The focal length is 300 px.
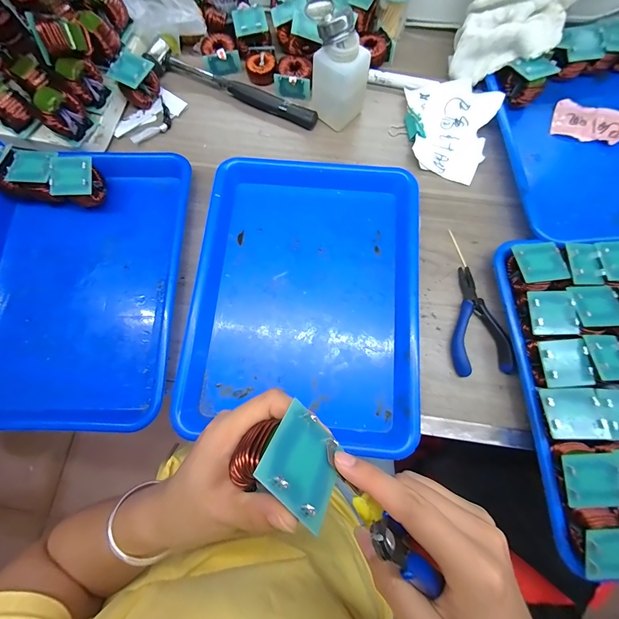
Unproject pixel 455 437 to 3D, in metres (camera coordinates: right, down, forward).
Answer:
(0.157, 0.138, 0.317)

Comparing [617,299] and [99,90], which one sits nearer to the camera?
[617,299]

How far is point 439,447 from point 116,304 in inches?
20.98

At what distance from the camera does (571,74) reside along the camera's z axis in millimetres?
420

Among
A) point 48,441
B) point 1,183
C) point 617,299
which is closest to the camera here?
point 617,299

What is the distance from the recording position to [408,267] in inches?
13.48

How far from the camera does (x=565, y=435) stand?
265 millimetres

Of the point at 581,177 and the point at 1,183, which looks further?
the point at 581,177

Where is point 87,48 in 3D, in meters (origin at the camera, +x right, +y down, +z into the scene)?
(-0.276, -0.324, 0.367)

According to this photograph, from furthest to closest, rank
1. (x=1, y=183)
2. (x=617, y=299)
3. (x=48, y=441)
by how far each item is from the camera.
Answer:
(x=48, y=441) → (x=1, y=183) → (x=617, y=299)

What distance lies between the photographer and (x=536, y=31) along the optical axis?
0.371 m

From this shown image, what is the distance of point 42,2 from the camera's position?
1.250ft

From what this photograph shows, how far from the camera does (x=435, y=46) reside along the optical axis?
469 mm

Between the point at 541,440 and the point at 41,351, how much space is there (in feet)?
1.783

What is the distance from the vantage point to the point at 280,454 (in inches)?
5.63

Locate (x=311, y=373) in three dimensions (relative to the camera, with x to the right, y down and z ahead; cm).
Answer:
(0.2, 7.2, 33.4)

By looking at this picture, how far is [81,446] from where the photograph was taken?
41.05 inches

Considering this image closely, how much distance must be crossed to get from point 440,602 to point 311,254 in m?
0.316

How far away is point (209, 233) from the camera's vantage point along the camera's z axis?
35.1 cm

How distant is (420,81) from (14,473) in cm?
161.9

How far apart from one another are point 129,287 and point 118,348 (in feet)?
0.245

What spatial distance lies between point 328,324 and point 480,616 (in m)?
0.253
